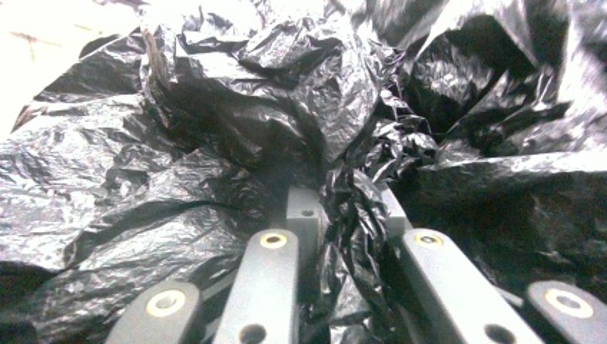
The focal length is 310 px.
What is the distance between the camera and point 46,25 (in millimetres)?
1097

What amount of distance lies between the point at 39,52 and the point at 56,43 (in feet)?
0.211

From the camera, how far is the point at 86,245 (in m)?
0.102

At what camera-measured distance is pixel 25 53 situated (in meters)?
1.073

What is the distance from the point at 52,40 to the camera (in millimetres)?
1115

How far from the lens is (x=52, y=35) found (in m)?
1.112

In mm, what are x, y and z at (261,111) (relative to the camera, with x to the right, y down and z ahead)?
(-15, -21, 108)

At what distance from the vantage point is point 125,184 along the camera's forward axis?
12.7 cm

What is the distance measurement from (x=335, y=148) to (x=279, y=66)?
3.6cm

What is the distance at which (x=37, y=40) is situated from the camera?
1.085m

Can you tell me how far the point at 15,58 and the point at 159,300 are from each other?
1456 mm

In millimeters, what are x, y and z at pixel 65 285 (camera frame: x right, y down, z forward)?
(-71, 34, 91)

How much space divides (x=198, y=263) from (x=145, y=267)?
16mm

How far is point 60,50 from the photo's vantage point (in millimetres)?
1135

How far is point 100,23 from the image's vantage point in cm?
124.7

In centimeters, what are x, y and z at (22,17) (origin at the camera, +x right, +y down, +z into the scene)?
(-95.4, -52.3, 104.9)
